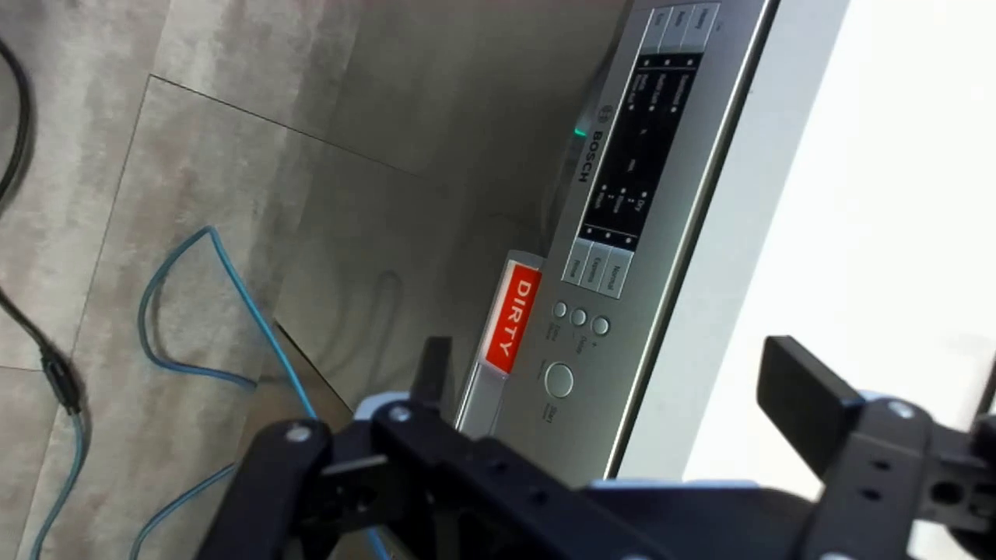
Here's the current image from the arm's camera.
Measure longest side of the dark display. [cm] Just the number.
12.1

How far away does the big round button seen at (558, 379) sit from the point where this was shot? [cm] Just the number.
35.6

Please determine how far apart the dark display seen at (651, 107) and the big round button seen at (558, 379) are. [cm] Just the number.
17.6

